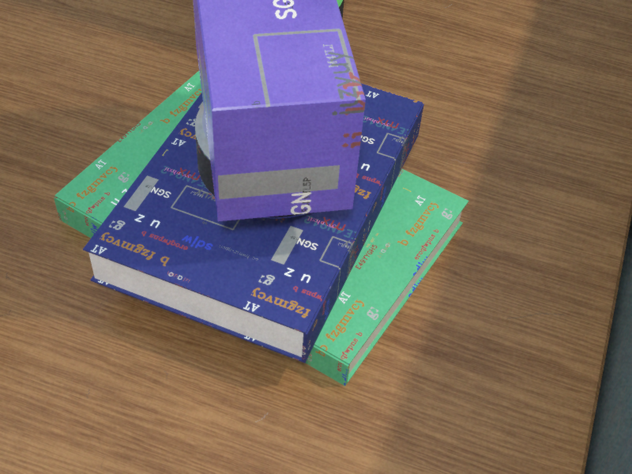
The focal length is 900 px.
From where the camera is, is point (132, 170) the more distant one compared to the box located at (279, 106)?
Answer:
yes
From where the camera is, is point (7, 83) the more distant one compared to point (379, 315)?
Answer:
yes
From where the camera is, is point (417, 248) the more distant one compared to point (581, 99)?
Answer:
no
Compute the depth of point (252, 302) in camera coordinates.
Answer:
44.5 cm
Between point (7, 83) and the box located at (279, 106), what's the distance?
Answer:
30.4 cm
